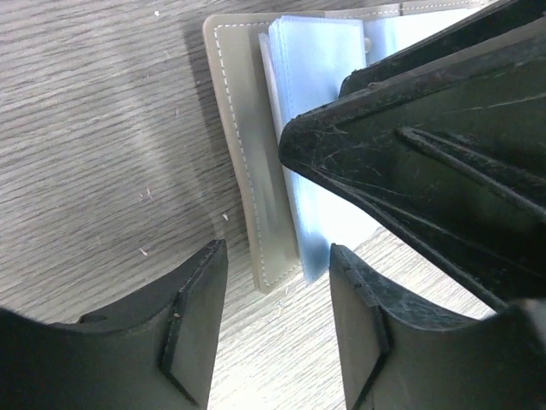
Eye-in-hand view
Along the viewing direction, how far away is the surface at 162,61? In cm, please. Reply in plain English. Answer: Relative to the camera, the surface at 162,61 sits at a depth of 13.2 cm.
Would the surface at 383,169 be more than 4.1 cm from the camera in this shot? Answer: Yes
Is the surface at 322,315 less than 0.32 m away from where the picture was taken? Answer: Yes
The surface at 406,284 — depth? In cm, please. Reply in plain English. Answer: The camera is separated from the surface at 406,284 by 21.7 cm.
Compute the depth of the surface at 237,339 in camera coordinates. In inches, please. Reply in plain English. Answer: From where the picture was taken, the surface at 237,339 is about 6.7 in away.
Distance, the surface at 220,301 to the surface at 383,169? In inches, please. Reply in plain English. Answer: From the surface at 220,301 to the surface at 383,169 it is 3.0 in.
